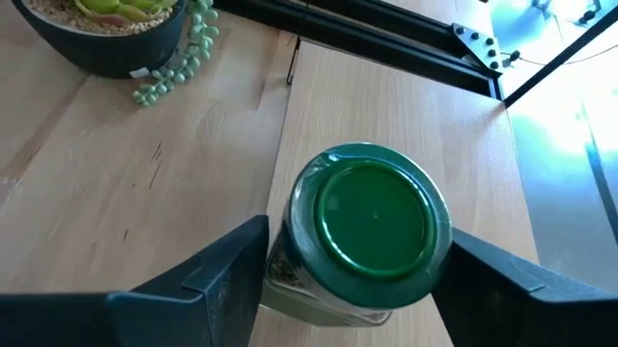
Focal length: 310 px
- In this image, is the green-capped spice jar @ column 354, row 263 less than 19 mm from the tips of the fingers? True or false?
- false
